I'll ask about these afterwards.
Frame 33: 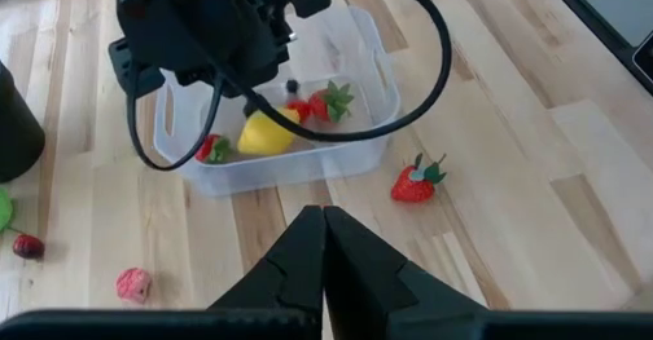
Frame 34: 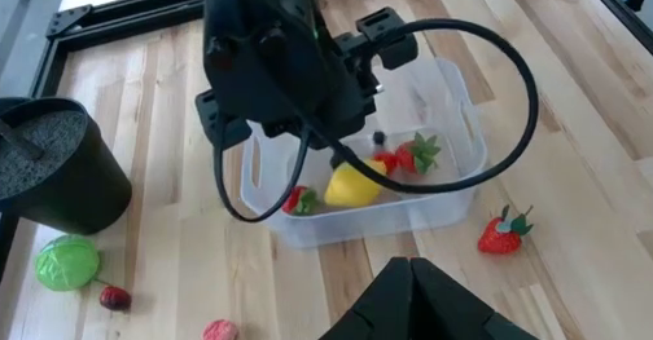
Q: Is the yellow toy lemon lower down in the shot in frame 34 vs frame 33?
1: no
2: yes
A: 2
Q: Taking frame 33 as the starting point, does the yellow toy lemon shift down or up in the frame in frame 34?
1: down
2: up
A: 1
